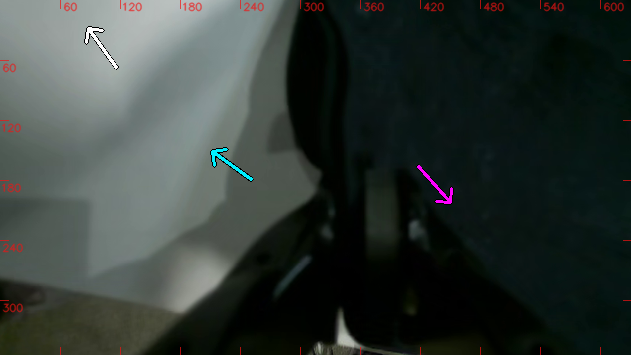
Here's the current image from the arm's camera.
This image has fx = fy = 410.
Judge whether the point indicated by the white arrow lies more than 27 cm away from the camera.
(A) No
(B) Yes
A
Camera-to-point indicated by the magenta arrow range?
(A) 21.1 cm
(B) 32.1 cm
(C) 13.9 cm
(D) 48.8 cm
C
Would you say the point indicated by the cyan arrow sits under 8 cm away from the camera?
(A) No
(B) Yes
A
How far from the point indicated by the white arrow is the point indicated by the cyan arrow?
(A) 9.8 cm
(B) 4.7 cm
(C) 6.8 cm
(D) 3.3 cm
B
